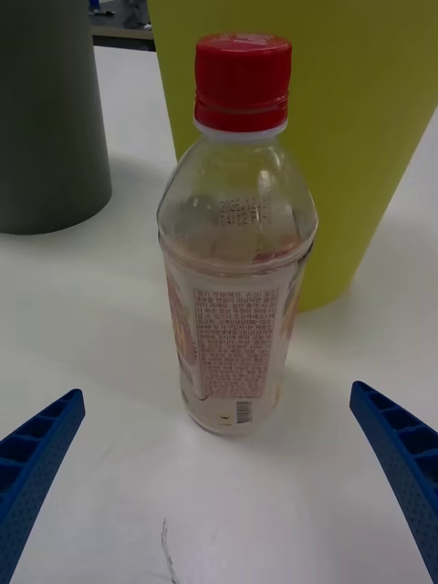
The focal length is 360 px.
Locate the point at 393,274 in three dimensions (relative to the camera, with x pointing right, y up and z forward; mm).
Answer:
(171, 20, 341)

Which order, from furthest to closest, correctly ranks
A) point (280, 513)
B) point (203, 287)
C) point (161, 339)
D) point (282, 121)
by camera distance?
point (161, 339), point (280, 513), point (203, 287), point (282, 121)

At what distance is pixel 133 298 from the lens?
325 millimetres

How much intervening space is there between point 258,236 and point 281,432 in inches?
6.12

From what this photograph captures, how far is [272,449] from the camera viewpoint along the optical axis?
226 millimetres

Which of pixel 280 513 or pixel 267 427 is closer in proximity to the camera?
pixel 280 513

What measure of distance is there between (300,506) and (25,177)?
36.3 centimetres

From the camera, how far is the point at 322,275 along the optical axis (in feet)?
0.92

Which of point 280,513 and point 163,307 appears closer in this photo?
point 280,513

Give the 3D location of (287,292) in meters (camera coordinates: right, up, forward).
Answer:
(0.031, 0.001, 0.151)

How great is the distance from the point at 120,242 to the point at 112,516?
26.5 centimetres

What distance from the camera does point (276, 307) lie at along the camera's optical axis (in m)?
0.15

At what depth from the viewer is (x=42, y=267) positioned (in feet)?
1.17

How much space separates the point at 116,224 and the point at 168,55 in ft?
0.76

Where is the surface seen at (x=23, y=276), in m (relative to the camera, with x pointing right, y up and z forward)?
(-0.187, 0.018, 0.348)

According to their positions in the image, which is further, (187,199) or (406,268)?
(406,268)

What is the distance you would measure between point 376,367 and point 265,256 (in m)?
0.19

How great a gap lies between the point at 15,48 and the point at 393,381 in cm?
38.6

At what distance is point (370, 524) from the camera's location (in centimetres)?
19.5

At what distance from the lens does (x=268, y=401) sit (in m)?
0.22

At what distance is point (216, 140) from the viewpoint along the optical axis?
0.12 metres

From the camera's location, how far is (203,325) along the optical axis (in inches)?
6.28

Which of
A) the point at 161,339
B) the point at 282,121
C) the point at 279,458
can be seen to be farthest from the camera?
the point at 161,339
